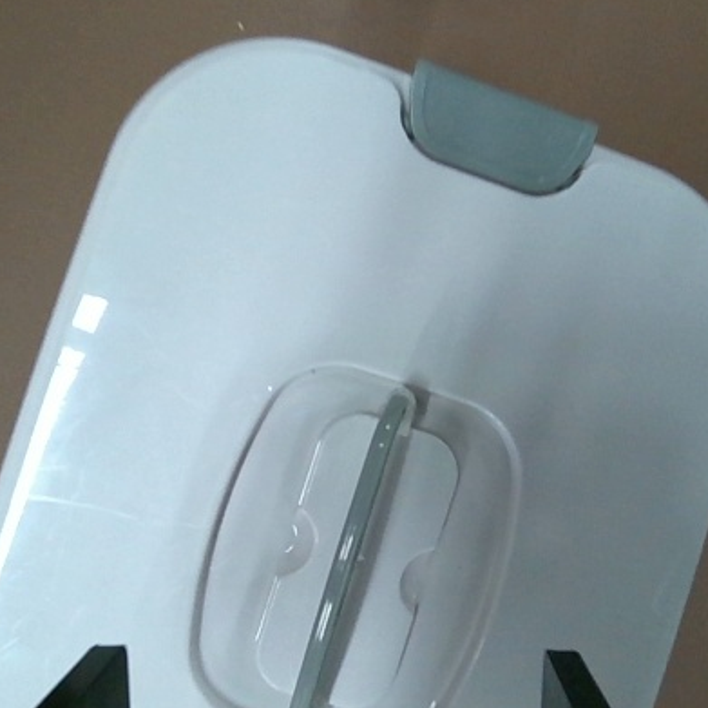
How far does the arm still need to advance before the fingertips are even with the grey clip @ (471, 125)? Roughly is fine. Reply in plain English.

Ignoring sideways offset, the grey clip @ (471, 125) is ahead of the fingertips along the approach axis by 4 inches.

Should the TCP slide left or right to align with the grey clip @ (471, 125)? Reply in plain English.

With the gripper as reference, the grey clip @ (471, 125) sits to the right.

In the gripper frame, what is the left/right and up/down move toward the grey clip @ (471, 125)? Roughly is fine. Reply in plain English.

The alignment correction needed for the grey clip @ (471, 125) in the gripper's own frame is 2 inches to the right and 6 inches up.

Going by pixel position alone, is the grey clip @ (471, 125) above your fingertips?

Yes.

